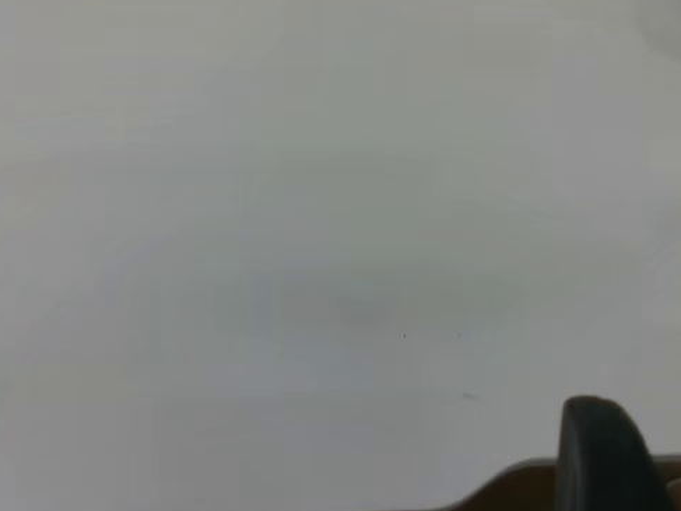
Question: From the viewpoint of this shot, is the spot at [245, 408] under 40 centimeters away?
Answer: No.

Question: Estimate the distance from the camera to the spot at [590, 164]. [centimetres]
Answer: 54 centimeters.

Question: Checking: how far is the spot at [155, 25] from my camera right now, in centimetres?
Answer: 59 centimeters.

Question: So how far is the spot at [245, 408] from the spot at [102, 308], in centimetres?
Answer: 10 centimeters.

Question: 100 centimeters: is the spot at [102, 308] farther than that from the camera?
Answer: No.

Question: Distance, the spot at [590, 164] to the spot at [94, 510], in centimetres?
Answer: 36 centimeters.

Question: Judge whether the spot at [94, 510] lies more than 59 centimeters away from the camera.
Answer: No.

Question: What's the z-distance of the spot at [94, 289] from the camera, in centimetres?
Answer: 51 centimeters.

